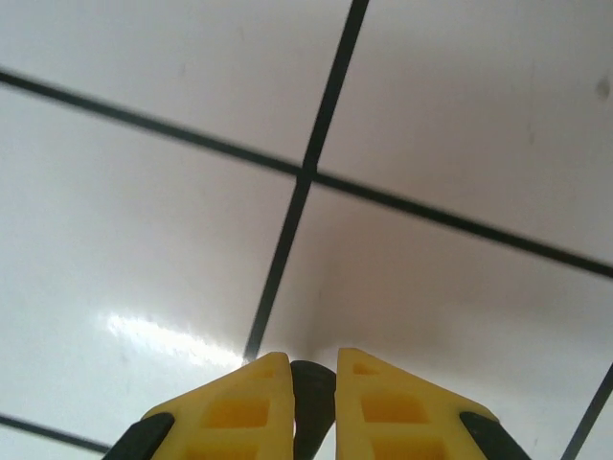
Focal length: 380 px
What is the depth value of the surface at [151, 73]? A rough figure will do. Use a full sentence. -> The camera is separated from the surface at [151, 73] by 94 millimetres.
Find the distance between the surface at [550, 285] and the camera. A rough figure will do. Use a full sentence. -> As far as I can tell, the surface at [550, 285] is 102 millimetres from the camera.
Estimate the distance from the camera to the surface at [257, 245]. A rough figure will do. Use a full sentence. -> From where the picture was taken, the surface at [257, 245] is about 102 millimetres away.
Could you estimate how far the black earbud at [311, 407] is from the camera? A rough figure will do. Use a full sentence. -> The black earbud at [311, 407] lies at roughly 95 millimetres from the camera.
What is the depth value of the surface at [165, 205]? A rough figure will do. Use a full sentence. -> The range from the camera to the surface at [165, 205] is 101 millimetres.
